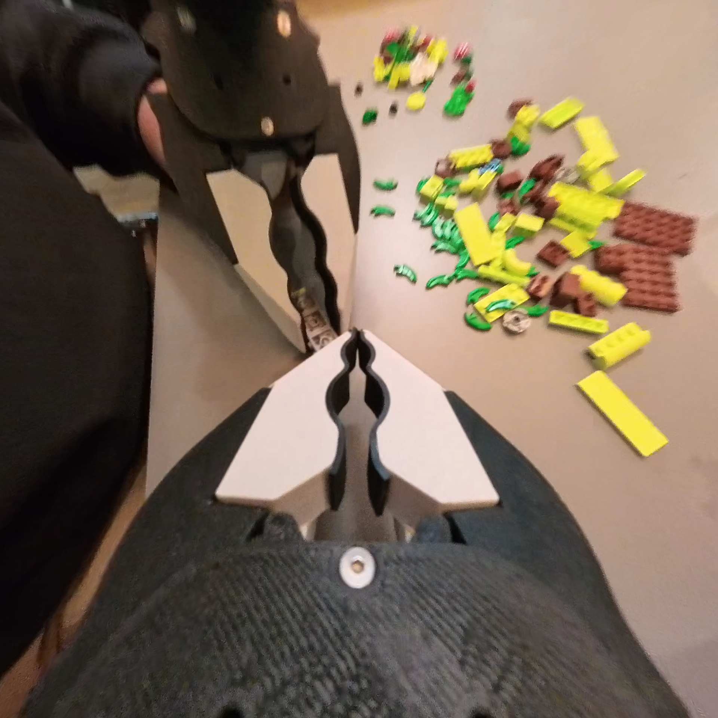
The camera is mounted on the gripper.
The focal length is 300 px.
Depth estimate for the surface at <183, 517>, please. 6.1 cm.
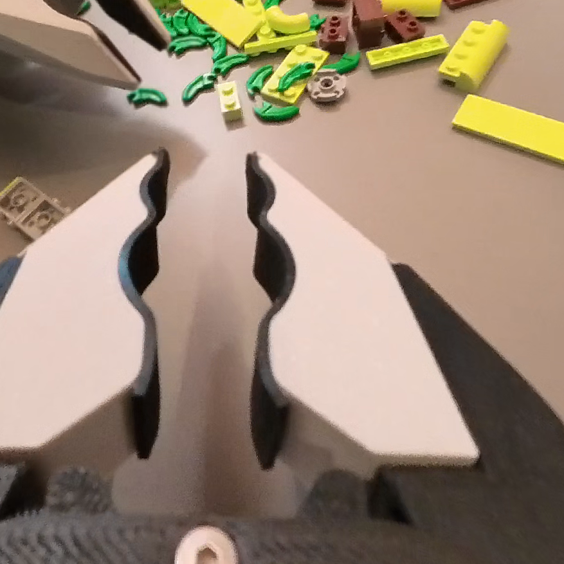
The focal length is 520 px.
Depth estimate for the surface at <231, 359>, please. 17.4 cm.
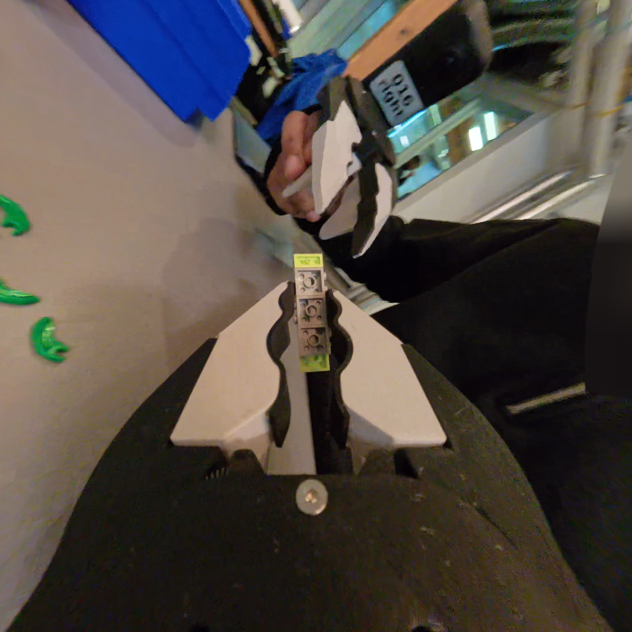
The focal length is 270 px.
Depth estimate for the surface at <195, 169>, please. 27.4 cm.
